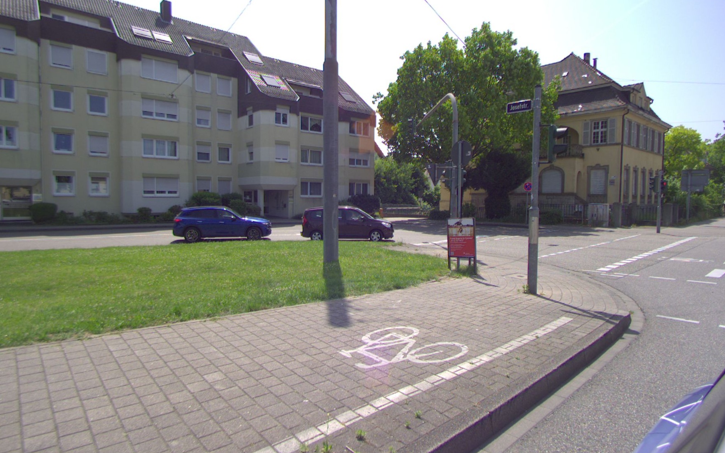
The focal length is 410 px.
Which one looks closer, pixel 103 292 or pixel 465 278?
pixel 103 292

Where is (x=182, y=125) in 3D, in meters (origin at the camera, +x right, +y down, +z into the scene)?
(-13.55, -7.27, 30.02)

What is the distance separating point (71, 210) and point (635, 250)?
31592 mm

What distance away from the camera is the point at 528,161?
30.2 metres

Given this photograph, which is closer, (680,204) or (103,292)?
(103,292)

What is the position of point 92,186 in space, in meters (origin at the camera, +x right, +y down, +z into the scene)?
(-18.80, -2.67, 27.71)

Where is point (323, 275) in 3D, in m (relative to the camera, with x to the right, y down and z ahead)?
(-0.79, 0.94, 8.15)

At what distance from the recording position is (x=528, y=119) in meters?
29.4

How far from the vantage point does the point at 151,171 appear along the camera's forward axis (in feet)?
94.6

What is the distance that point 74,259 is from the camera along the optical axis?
11.4 meters

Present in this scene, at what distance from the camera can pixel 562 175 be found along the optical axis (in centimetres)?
3509

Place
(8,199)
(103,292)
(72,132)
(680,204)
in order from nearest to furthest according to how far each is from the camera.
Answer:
(103,292) < (72,132) < (680,204) < (8,199)

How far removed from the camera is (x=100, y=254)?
486 inches

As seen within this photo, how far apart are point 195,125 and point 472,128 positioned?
21.1 m

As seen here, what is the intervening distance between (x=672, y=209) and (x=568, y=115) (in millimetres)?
11473

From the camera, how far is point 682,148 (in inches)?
2200

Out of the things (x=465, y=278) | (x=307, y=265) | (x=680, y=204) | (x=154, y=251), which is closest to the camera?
(x=465, y=278)

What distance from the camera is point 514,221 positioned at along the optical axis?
30180 mm

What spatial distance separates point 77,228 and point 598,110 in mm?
38563

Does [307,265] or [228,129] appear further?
[228,129]

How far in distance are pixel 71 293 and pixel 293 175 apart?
2653 cm

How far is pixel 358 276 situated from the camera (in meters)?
7.83

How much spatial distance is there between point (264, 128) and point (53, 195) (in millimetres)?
14701
